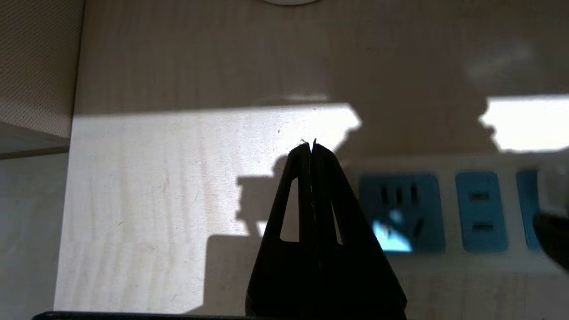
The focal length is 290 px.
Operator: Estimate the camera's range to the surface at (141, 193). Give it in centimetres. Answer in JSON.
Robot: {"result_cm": 17.5}
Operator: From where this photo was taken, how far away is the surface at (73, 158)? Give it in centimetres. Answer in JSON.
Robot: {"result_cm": 18.4}
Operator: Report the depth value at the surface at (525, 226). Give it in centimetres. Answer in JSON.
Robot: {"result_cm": 14.3}
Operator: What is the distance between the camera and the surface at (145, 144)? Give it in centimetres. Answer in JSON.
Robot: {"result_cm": 17.9}
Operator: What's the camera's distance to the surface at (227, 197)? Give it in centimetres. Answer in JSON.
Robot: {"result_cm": 16.8}
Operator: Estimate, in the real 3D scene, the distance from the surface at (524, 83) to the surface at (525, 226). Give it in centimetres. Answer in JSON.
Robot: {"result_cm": 7.8}
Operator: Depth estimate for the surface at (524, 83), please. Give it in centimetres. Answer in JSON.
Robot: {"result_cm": 15.7}
